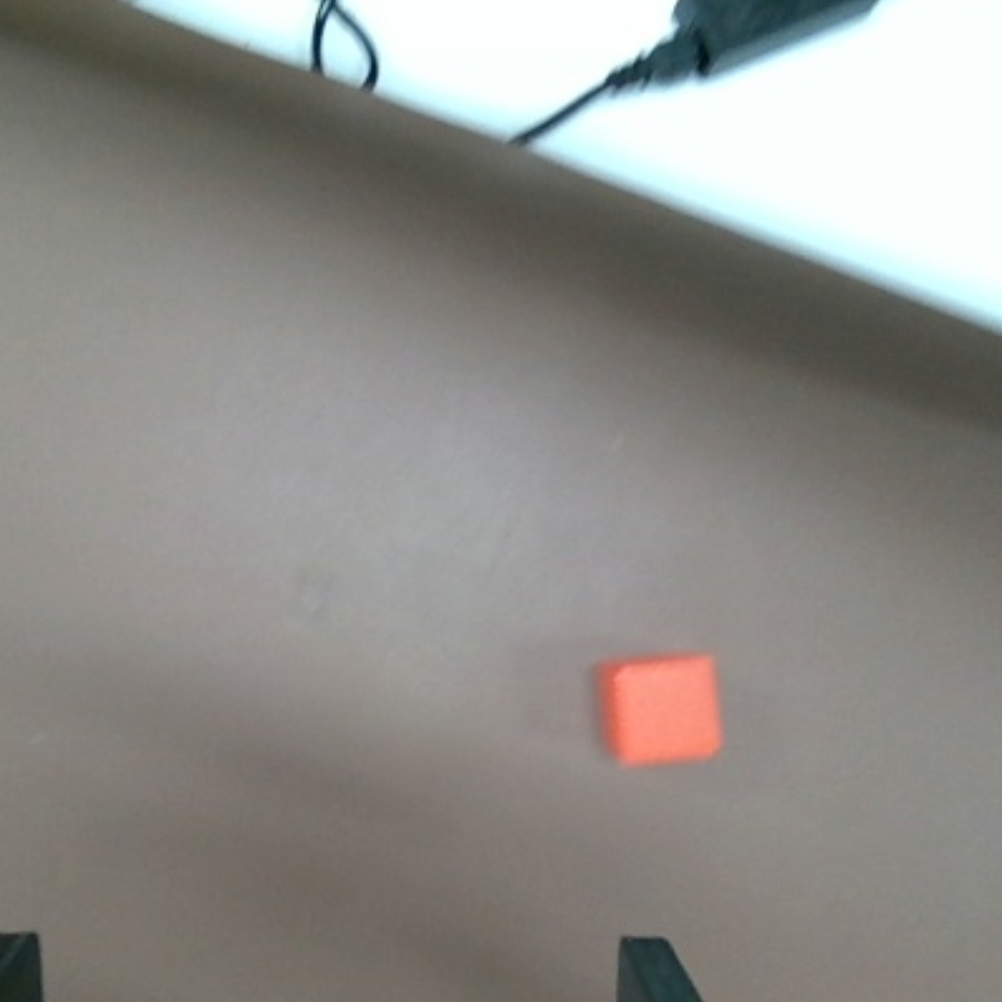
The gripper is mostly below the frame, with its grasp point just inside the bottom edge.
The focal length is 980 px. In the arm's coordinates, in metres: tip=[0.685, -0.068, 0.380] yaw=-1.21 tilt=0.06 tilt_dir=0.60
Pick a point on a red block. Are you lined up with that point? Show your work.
Red block: at (657, 702)
Where the gripper would land: (387, 679)
Offset right in the picture ≈ 0.141 m
Offset up in the picture ≈ -0.011 m
Picture right, in the arm's axes = (cos(yaw), sin(yaw)) = (cos(-1.21), sin(-1.21)) = (0.353, -0.936)
Picture up, in the arm's axes = (-sin(yaw), cos(yaw)) = (0.936, 0.353)
Move = offset right · picture right + offset up · picture up = 0.141 · (0.353, -0.936) + (-0.011) · (0.936, 0.353) = (0.039, -0.136) m
New position = tip + move = (0.685, -0.068) + (0.039, -0.136) = (0.724, -0.204) m
Length of the move = √(0.039² + (-0.136)²) = 0.141 m
Lined up (within 0.02 m)? 0.141 ≥ 0.02, so no
